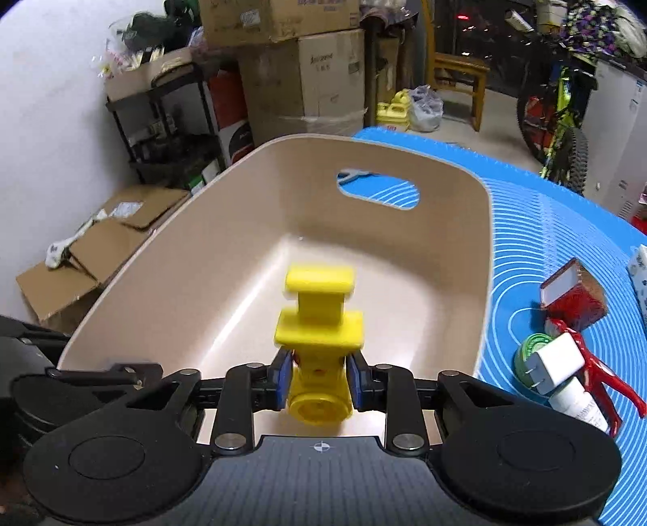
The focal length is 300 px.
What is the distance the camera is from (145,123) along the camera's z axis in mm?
860

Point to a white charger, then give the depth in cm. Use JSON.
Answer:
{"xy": [554, 366], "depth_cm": 17.9}

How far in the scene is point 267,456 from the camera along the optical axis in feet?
0.174

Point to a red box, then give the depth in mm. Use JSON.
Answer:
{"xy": [572, 293], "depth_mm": 203}

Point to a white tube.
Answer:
[580, 407]

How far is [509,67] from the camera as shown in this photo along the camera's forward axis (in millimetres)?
1863

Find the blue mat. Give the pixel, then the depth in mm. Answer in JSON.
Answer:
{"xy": [546, 226], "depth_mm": 335}

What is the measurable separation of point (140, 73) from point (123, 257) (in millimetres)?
508

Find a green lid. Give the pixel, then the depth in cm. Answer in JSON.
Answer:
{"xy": [520, 364], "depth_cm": 21.2}

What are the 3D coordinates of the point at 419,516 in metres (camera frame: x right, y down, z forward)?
(0.016, 0.038, 0.037)

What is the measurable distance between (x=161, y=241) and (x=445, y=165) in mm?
225

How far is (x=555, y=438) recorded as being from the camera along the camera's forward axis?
0.046 m

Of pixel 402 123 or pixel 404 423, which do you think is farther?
pixel 402 123

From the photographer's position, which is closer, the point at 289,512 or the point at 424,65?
the point at 289,512

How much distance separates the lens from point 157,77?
0.575 m

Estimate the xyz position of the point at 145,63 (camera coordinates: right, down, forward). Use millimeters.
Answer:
(-469, -581, 531)

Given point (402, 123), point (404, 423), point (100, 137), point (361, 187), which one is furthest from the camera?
point (402, 123)

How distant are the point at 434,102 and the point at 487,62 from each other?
5.081 ft

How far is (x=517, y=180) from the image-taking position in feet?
1.329

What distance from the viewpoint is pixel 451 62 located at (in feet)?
4.196

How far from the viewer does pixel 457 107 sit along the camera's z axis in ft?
5.754

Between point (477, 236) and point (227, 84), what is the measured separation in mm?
946
